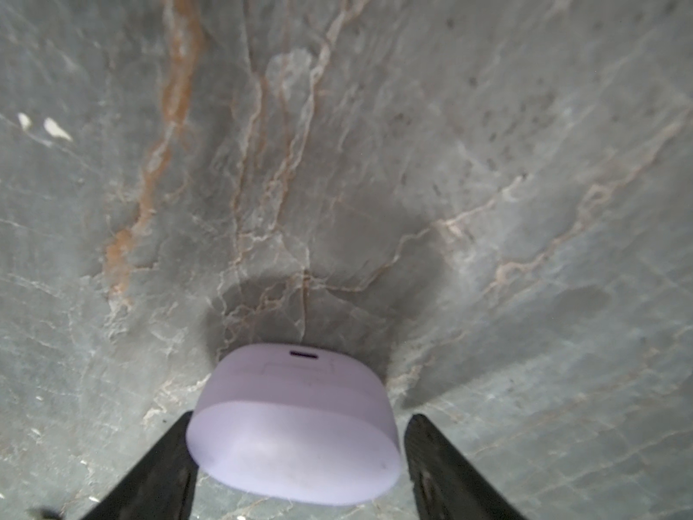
I want to know how far the lilac charging case at 294,428 is from the camera. Report lengths in meters. Reply in plain English.

It's 0.072 meters away.

Seen from the camera, which is farther off, the surface at 466,237 or the surface at 572,427? Reply in plain English.

The farther one is the surface at 572,427.

The surface at 467,333 vs the surface at 208,204: how much deeper into the scene is the first? Report lengths in meters. Reply in plain English.

Around 0.021 meters deeper.

